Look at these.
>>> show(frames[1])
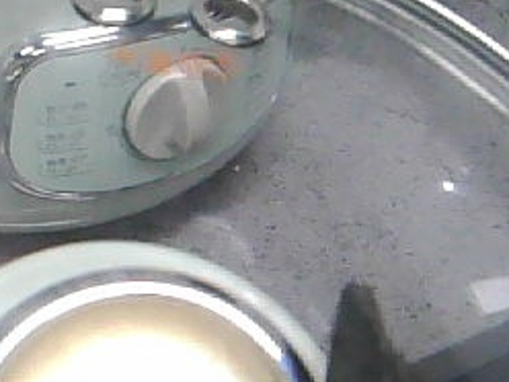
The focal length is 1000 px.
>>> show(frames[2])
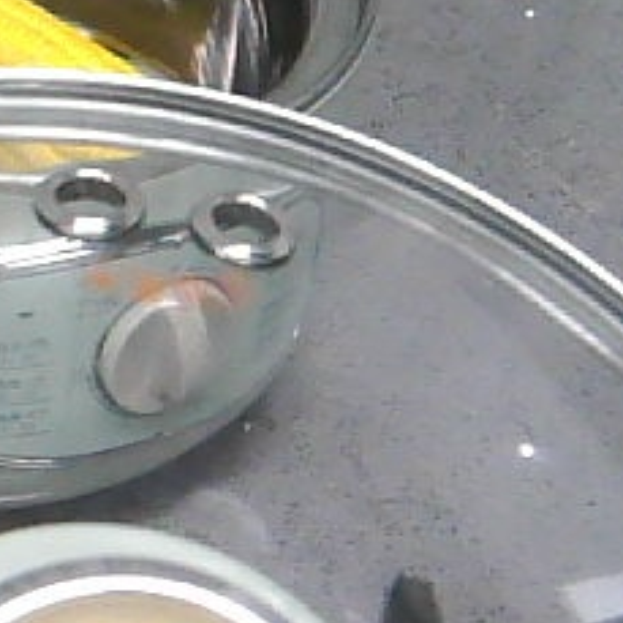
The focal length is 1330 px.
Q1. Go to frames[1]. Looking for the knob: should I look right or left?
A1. Left.

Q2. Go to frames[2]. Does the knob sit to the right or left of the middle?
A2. Left.

